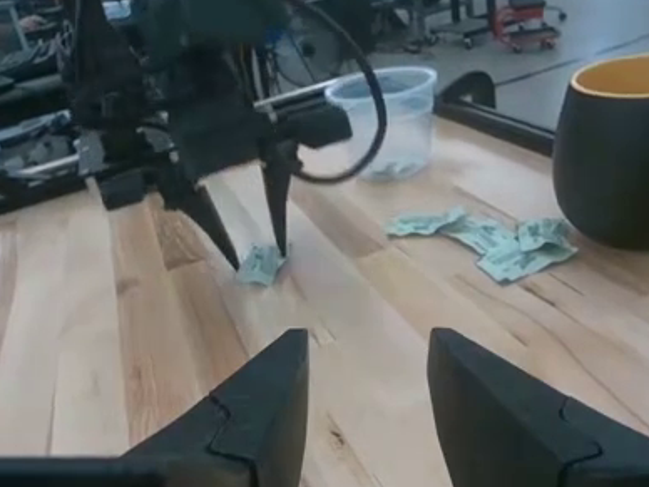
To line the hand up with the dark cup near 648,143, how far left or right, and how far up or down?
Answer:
Right 6.9 inches and up 0.3 inches.
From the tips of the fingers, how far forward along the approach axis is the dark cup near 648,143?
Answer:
8.3 inches.
